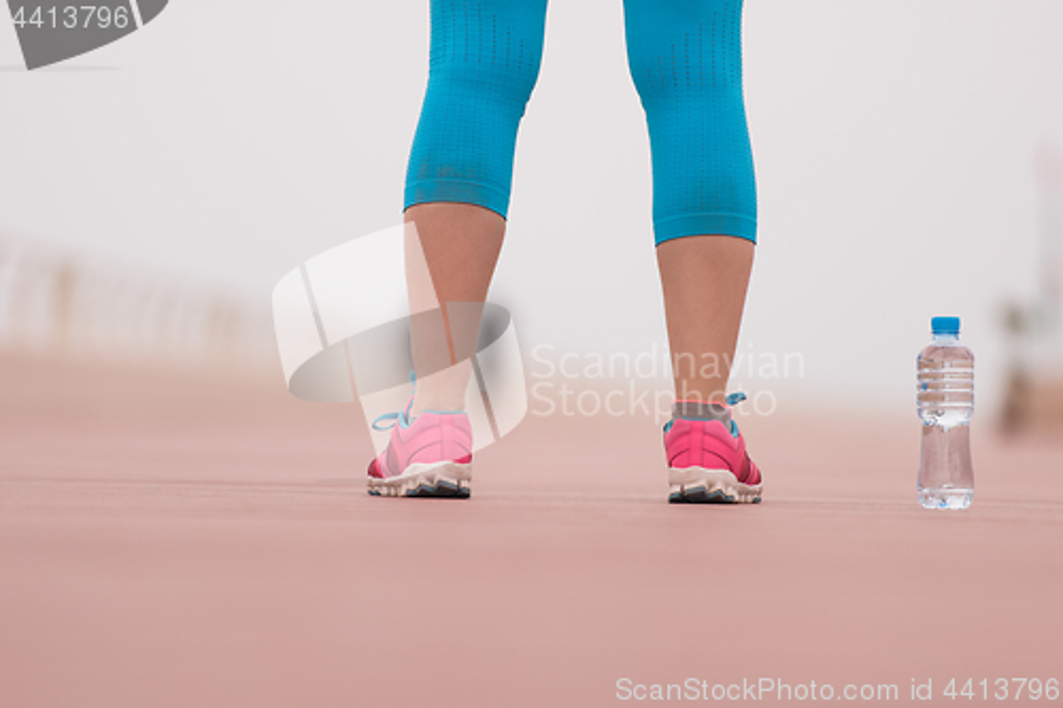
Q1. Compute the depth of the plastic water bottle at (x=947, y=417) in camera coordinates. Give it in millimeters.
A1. 1734 mm

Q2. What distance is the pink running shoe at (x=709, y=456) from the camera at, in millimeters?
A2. 1395 mm

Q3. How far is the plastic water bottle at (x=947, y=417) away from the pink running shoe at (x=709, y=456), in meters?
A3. 0.474 m

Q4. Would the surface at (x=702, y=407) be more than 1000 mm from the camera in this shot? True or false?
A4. True

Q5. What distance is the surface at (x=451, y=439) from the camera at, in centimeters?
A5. 136.5 cm

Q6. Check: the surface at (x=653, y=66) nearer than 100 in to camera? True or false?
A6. True

